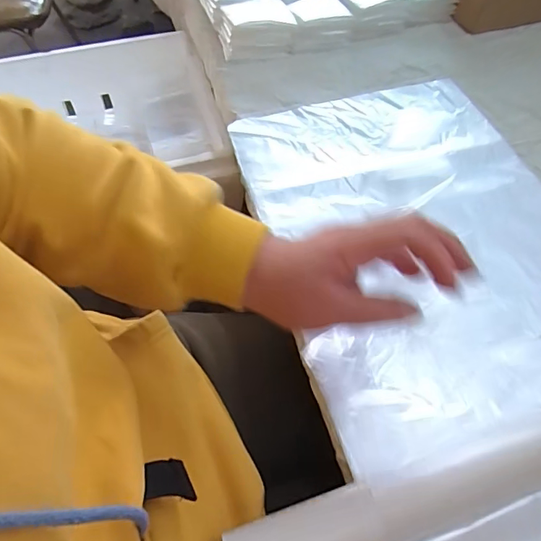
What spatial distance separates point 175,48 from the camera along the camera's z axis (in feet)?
2.310

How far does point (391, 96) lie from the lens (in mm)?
534

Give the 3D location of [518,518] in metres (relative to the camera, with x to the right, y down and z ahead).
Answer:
(0.167, 0.164, 0.335)

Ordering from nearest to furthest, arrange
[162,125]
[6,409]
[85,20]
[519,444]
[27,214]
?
1. [6,409]
2. [27,214]
3. [519,444]
4. [162,125]
5. [85,20]

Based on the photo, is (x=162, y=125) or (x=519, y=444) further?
(x=162, y=125)

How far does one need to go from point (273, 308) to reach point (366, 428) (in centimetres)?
11.0

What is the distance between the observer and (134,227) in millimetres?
292

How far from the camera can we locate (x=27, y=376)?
0.208 m

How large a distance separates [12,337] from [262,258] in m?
0.154

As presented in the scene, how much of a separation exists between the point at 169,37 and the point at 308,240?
1.888ft

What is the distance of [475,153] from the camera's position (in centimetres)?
49.5

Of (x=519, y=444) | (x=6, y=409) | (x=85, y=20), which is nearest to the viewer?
(x=6, y=409)

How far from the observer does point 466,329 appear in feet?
1.299

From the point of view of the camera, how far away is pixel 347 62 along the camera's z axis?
56.4 centimetres

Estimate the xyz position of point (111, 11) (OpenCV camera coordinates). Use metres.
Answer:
(-0.594, -0.969, 1.546)

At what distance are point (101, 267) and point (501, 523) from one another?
0.321 meters

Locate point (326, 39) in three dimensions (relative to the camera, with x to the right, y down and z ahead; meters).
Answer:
(0.075, -0.311, 0.569)

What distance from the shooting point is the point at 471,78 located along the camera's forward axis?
0.560 m

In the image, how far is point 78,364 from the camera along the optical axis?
0.261 metres

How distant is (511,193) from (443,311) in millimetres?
165

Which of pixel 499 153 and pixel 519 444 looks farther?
pixel 499 153

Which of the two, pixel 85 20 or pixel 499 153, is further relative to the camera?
pixel 85 20
